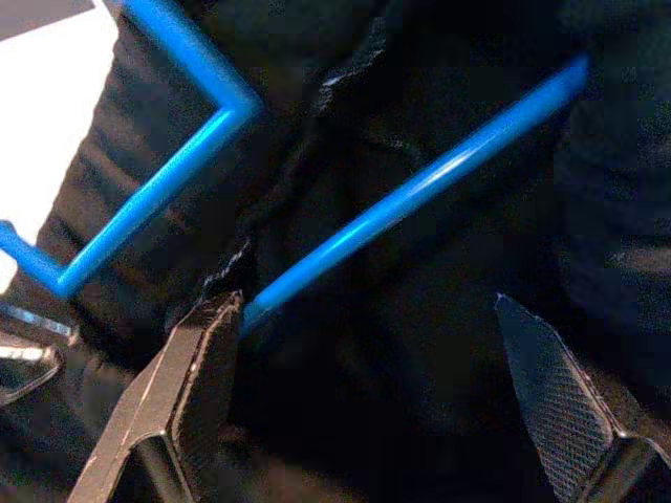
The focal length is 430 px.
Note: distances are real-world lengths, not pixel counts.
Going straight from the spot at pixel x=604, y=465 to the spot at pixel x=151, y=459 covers 72 mm.
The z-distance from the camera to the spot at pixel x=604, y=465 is 69 mm.
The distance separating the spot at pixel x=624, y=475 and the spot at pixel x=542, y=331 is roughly 30 mm.
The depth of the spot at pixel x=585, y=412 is 74 mm.
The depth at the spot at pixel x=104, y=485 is 93 mm.
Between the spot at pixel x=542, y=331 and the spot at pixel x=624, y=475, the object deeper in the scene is the spot at pixel x=542, y=331.
